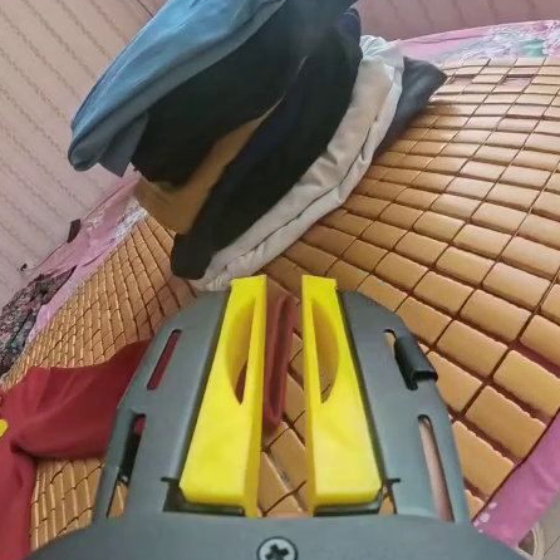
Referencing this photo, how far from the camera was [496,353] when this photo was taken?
16.7cm

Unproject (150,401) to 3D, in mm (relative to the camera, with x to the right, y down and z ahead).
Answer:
(-29, 27, 74)

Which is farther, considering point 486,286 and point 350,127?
point 350,127

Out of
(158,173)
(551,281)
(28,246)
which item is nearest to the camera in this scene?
(551,281)

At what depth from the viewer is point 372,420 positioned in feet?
0.23

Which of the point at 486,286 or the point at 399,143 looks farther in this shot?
the point at 399,143

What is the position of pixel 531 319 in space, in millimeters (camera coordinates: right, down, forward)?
(140, 22, 166)

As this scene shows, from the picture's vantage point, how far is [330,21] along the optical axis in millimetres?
255

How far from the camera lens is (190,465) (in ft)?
0.20

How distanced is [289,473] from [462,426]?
10.6 centimetres

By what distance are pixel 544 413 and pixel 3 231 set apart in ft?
6.95

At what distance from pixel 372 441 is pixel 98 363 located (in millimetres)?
484

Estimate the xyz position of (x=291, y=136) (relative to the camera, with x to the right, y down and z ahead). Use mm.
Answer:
(11, -133, 311)

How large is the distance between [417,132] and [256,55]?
206 mm

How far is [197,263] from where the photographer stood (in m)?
0.32

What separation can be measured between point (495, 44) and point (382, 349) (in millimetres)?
547

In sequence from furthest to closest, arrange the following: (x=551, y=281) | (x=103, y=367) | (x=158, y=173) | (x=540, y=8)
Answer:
(x=540, y=8) > (x=103, y=367) > (x=158, y=173) > (x=551, y=281)

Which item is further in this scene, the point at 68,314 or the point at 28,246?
the point at 28,246

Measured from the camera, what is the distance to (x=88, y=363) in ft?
1.54

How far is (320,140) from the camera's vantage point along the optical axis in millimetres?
317

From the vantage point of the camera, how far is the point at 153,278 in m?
0.52

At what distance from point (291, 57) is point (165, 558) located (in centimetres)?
29.1

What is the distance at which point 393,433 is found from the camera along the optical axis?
0.07 m
